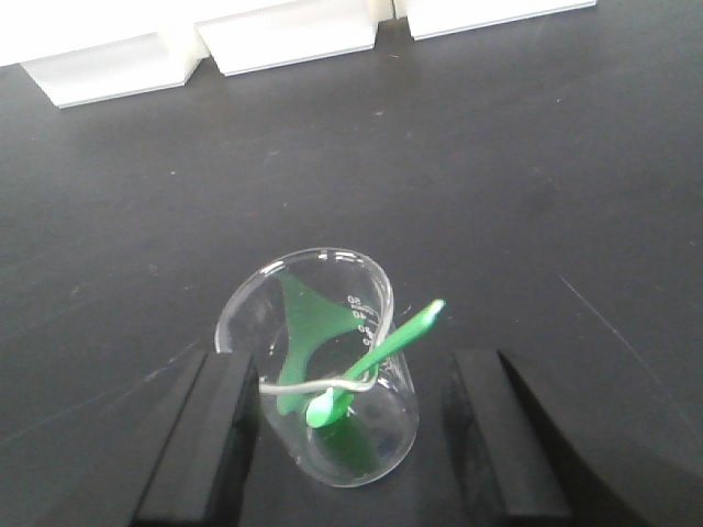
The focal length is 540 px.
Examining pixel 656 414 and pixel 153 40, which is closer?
pixel 656 414

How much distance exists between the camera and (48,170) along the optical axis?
15.77 inches

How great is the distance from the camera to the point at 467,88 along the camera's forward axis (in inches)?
13.23

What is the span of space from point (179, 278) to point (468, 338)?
146 millimetres

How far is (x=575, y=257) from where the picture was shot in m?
0.216

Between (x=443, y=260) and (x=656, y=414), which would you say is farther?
(x=443, y=260)

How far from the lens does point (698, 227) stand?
211 millimetres

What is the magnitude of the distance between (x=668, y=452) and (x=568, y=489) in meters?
0.104

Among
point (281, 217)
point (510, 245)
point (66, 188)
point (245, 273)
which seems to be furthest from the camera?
point (66, 188)

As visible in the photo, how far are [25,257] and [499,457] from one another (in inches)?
12.50

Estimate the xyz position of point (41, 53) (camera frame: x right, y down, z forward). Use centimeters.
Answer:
(-24.1, -15.0, 42.7)

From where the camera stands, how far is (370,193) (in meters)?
0.281

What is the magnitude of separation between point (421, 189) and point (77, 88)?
1.143 ft

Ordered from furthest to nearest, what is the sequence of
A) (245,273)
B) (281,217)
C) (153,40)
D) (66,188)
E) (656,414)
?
(153,40)
(66,188)
(281,217)
(245,273)
(656,414)

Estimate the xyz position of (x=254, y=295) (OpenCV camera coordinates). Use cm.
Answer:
(-3.2, 1.7, 18.0)

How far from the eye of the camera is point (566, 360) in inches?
7.21

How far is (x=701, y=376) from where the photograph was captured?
16.7cm

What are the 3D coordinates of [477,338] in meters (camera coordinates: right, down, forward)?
(0.046, 0.034, 0.199)

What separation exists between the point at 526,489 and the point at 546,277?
148mm

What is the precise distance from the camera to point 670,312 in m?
0.187

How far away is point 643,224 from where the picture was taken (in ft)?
0.721

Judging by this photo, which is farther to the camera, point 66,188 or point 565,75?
point 66,188

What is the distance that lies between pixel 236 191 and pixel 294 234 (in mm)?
64
